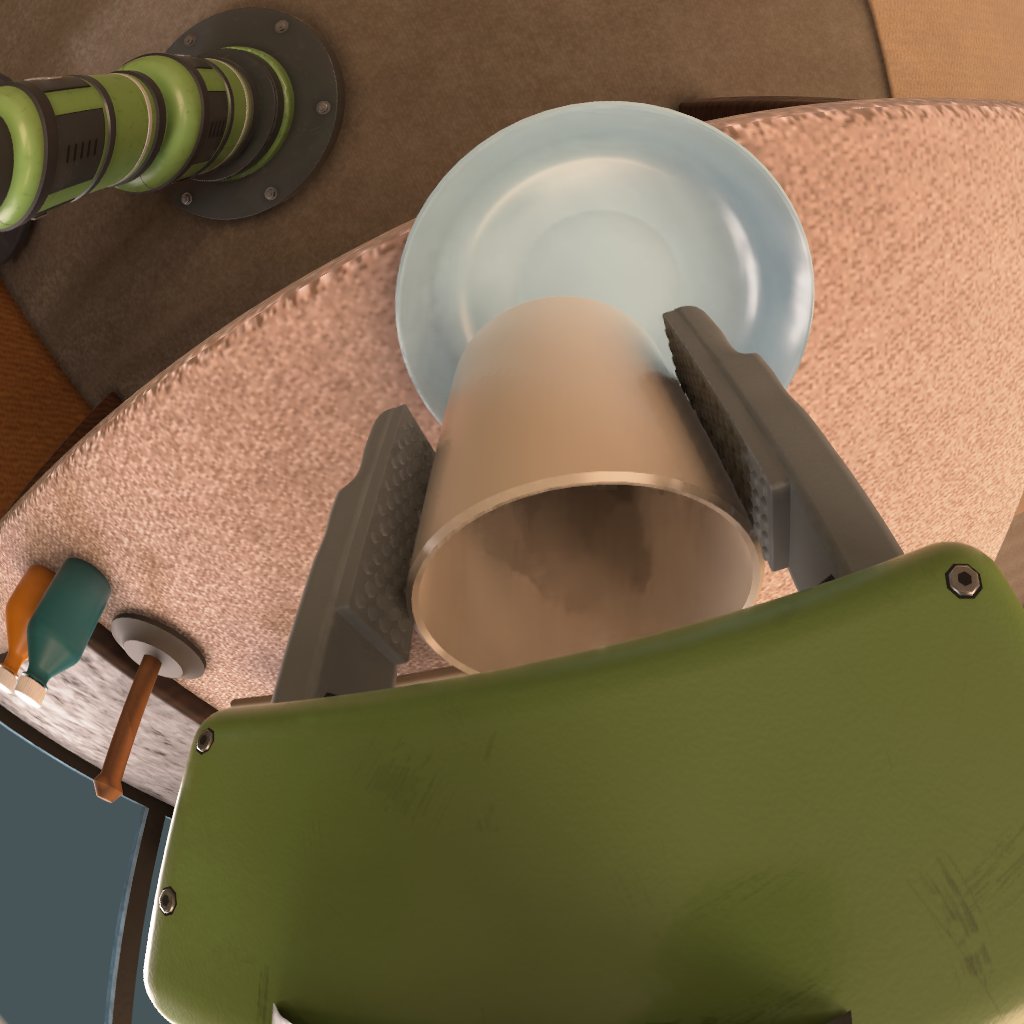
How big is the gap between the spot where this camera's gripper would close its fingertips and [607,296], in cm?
10.7

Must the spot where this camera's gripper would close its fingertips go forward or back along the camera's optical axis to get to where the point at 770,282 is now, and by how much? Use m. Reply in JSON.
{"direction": "forward", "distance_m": 0.049}

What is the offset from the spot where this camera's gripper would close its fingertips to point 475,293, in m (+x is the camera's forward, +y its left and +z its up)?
(0.072, 0.024, 0.060)

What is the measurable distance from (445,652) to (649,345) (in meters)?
0.096

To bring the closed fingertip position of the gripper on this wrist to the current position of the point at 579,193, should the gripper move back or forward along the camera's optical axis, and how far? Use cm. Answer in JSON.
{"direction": "forward", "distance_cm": 4.4}

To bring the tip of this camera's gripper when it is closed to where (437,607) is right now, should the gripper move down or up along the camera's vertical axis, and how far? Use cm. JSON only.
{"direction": "down", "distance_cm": 6.0}

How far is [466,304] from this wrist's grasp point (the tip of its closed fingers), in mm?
97

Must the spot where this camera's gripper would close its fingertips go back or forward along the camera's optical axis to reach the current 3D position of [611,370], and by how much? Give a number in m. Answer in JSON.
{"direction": "back", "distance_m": 0.035}

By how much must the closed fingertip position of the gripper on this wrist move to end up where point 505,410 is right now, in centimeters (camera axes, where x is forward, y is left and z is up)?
(-4.1, 1.0, -1.7)

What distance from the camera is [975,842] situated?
0.069 feet

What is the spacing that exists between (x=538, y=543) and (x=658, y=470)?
3.44 inches

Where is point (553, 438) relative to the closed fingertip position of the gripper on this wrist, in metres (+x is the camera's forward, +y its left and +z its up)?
(-0.054, 0.001, -0.025)

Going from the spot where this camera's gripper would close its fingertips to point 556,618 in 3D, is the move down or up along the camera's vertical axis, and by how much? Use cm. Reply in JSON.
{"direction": "down", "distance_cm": 6.8}

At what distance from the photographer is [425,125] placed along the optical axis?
2.317 feet

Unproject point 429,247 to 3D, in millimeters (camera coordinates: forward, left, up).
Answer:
(177, 32, 101)

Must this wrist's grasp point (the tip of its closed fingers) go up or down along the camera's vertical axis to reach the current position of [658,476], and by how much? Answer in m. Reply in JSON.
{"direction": "down", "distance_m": 0.032}

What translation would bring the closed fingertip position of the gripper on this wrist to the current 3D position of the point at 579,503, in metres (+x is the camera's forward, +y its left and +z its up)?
(0.037, -0.015, -0.034)

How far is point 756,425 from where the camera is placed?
0.080 metres

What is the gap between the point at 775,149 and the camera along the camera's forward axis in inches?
6.71

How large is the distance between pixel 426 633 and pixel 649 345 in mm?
95
